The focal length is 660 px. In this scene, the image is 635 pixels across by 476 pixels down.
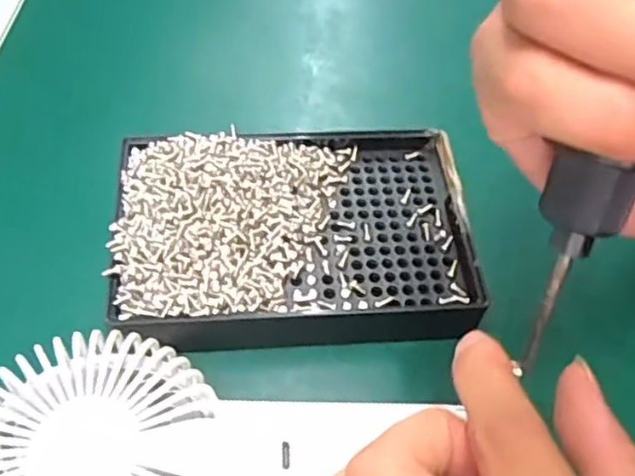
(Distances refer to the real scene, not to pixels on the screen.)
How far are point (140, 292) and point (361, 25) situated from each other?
20.7 cm

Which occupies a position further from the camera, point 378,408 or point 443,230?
point 443,230

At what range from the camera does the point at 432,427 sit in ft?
0.56

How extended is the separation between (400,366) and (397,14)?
0.697 feet

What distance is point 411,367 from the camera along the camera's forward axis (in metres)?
0.25

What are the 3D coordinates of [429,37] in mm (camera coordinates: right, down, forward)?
(62, -111, 368)

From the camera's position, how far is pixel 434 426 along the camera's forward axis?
0.17 meters

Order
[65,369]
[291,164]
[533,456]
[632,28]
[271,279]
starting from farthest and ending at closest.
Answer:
[291,164] → [271,279] → [65,369] → [533,456] → [632,28]

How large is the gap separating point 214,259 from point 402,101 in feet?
0.47

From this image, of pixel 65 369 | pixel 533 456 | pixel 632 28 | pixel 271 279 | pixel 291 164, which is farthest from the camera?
pixel 291 164

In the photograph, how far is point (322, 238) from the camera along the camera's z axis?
0.858ft

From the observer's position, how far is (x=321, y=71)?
13.29 inches

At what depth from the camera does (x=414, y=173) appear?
0.943ft

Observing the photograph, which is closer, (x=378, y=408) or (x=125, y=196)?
(x=378, y=408)

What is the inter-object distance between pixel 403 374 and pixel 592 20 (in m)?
0.15

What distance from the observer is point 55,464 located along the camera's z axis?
0.18 m

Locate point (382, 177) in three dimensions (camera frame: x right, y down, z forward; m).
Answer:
(0.028, -0.026, 0.284)

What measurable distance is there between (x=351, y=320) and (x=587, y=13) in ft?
0.44

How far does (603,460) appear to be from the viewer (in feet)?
0.58

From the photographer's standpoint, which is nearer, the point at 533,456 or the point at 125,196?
the point at 533,456

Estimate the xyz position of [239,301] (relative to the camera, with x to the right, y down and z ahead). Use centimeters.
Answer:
(-2.8, 2.3, 23.6)

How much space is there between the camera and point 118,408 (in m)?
0.19

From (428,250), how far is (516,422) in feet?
0.36
